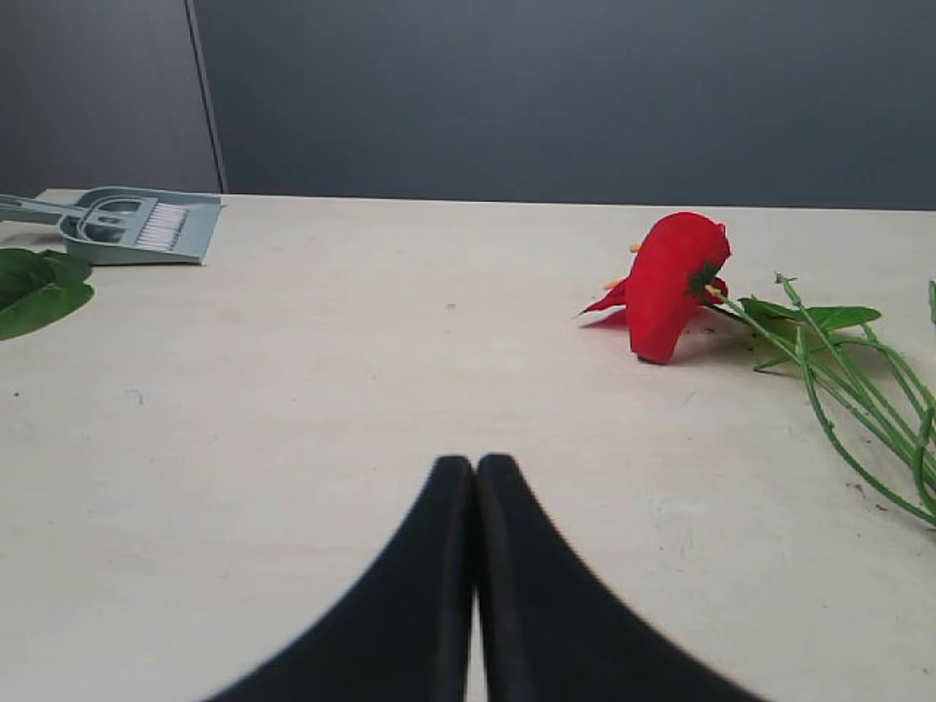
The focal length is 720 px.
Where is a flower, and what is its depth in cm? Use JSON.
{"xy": [673, 280], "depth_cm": 42.2}
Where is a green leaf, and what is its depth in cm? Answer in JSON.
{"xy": [37, 290], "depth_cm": 50.6}
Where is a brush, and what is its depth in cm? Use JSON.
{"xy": [139, 225], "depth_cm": 58.6}
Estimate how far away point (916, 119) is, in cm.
82.4
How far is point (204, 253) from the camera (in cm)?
57.0
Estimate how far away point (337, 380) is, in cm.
43.3
